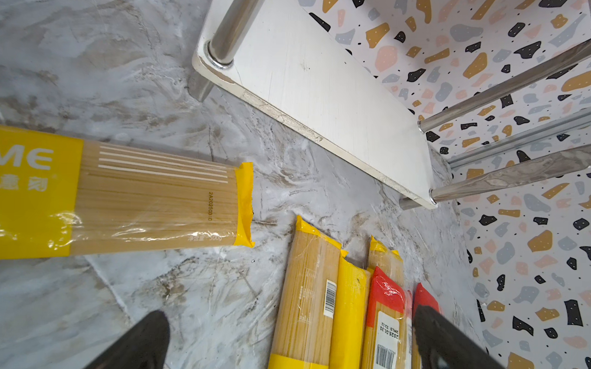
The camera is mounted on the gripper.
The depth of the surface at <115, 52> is 9.8 in.
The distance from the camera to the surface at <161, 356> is 3.4 in.
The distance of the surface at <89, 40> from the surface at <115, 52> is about 0.8 in.
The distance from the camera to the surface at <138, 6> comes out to 10.9 in.
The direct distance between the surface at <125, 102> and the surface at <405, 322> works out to 16.6 in.
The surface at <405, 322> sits 13.7 in from the camera.
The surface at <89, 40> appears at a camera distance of 9.3 in.
